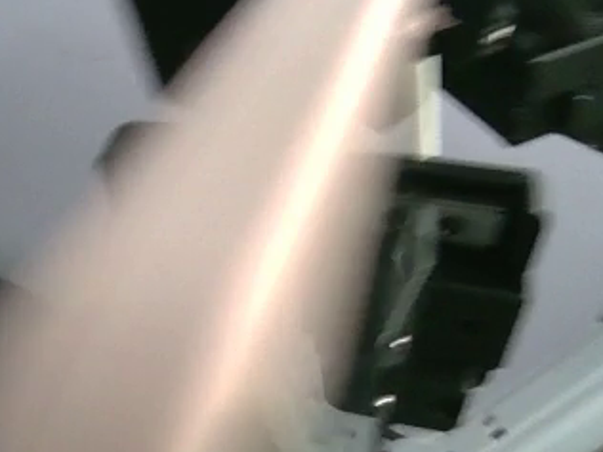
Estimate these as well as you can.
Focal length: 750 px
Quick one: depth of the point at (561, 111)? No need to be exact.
About 0.25 m.
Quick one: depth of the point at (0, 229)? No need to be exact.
About 0.70 m.
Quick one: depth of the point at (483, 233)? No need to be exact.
About 0.17 m.
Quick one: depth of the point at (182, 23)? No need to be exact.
About 0.12 m.
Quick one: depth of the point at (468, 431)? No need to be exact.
About 0.44 m.
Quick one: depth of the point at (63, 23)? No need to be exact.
About 0.63 m.
